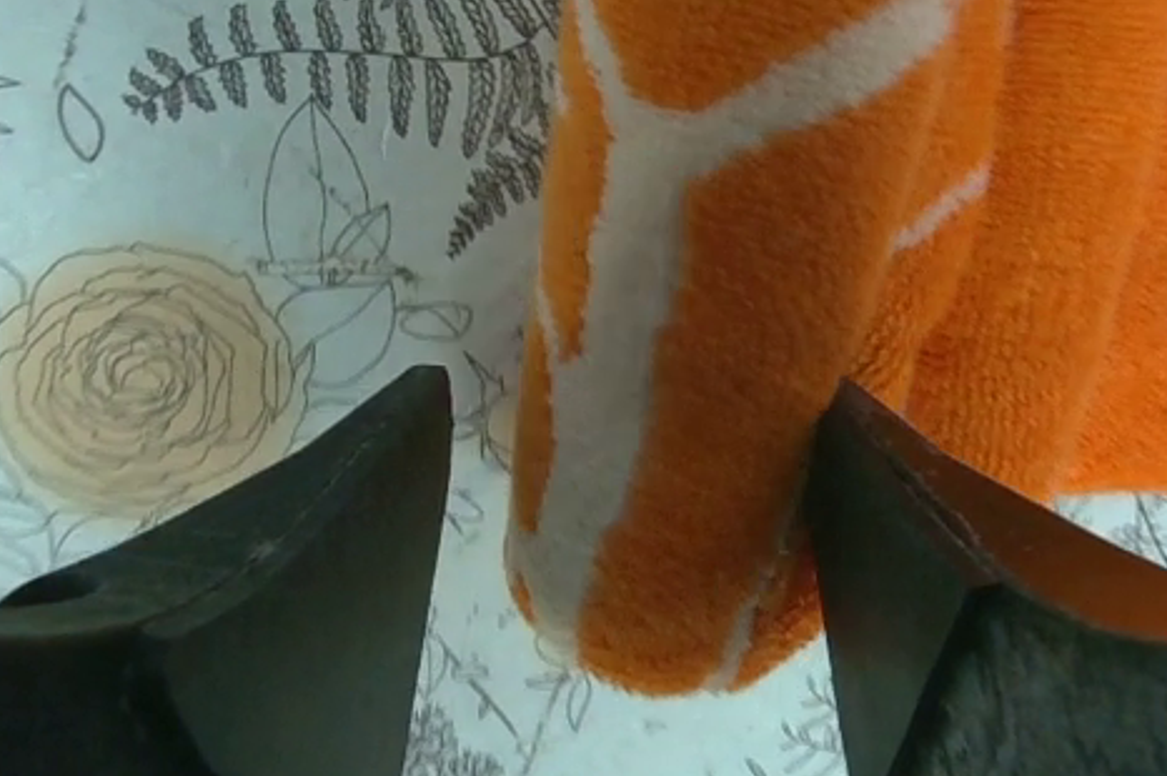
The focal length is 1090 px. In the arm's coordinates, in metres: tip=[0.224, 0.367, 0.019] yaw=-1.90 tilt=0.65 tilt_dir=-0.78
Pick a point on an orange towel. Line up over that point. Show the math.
Orange towel: at (1123, 36)
Where the gripper would land: (622, 389)
Offset right in the image ≈ 0.065 m
Offset up in the image ≈ 0.048 m
Image right, in the arm's axes = (cos(yaw), sin(yaw)) = (cos(-1.90), sin(-1.90)) = (-0.323, -0.946)
Image up, in the arm's axes = (-sin(yaw), cos(yaw)) = (0.946, -0.323)
Move = offset right × image right + offset up × image up = 0.065 × (-0.323, -0.946) + 0.048 × (0.946, -0.323) = (0.024, -0.077) m
New position = tip + move = (0.224, 0.367) + (0.024, -0.077) = (0.248, 0.290) m
Distance to move = √(0.024² + (-0.077)²) = 0.081 m
Already lined up (within 0.02 m)? 0.081 ≥ 0.02, so no
